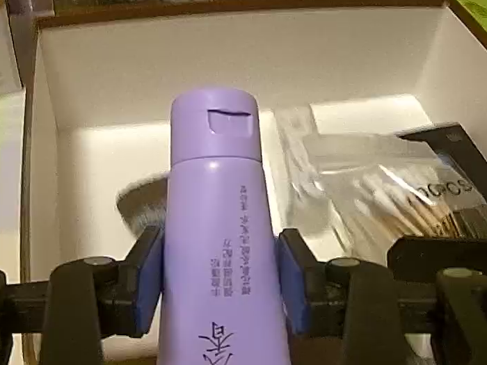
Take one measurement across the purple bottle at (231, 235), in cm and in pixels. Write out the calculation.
Physical size ~ 3.0 cm
Endpoints: (164, 235), (273, 235)
Apparent size = 273 - 164 = 109 px
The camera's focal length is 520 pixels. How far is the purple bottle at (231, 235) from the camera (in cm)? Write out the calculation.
Distance = focal length * physical size / apparent size = 520 * 3.0 / 109 = 14.3 cm
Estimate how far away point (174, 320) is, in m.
0.123
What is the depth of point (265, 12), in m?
0.386
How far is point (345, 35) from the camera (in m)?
0.419
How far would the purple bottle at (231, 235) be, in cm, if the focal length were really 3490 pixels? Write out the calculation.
Distance = focal length * physical size / apparent size = 3490 * 3.0 / 109 = 96.1 cm
